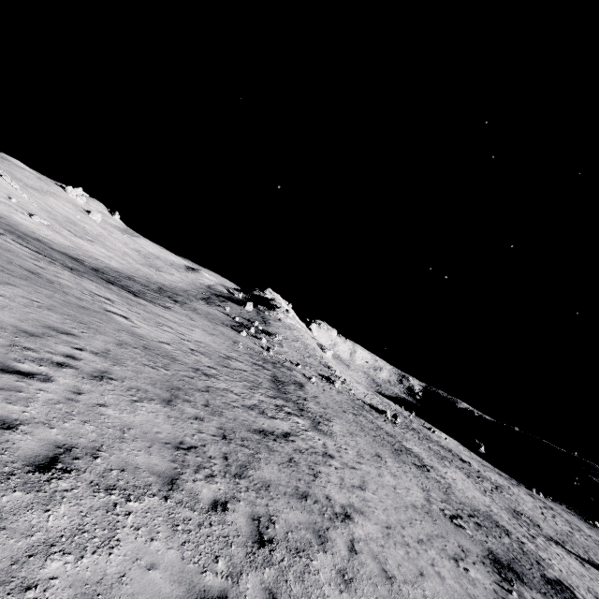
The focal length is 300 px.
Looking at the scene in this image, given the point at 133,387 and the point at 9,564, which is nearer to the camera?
the point at 9,564

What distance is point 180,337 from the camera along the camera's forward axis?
21672 mm

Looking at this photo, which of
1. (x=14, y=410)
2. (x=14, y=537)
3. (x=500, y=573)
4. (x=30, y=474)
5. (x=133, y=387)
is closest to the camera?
(x=14, y=537)

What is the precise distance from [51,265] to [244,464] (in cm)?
1832

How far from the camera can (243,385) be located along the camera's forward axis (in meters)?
19.0

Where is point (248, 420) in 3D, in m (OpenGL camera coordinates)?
(-2.21, -5.25, -12.98)

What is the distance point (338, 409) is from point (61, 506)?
1260 inches

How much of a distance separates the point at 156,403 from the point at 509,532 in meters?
27.6

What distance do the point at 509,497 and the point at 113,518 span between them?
55.7 m

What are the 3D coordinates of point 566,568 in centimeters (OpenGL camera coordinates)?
(1876, -1890, -2103)

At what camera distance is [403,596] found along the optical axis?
725 centimetres

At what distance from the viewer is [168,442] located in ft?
24.2

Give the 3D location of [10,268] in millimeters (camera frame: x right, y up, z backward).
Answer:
(-12232, 1328, -12688)

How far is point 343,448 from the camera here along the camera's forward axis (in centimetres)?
1828

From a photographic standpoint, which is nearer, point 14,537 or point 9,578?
point 9,578

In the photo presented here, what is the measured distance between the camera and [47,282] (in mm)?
14242

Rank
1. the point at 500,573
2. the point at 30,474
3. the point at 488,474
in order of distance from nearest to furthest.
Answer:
the point at 30,474 → the point at 500,573 → the point at 488,474

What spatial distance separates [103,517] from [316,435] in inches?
578

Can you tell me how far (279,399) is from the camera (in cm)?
2123

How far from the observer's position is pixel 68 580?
327cm

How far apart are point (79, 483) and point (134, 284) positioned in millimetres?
44520

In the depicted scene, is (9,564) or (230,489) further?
(230,489)

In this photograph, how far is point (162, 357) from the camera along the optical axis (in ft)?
45.9
